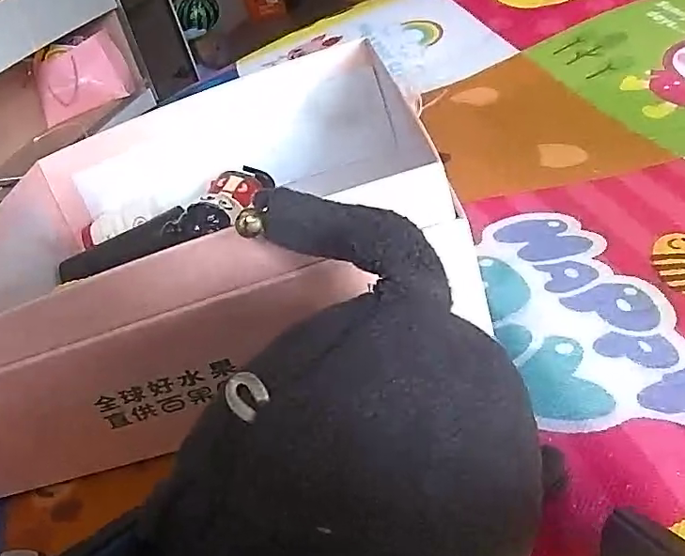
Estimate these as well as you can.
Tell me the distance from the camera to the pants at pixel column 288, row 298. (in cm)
I can't spot any pants.
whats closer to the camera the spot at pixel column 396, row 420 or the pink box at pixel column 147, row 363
The spot at pixel column 396, row 420
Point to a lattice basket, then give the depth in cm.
I can't see the lattice basket here.
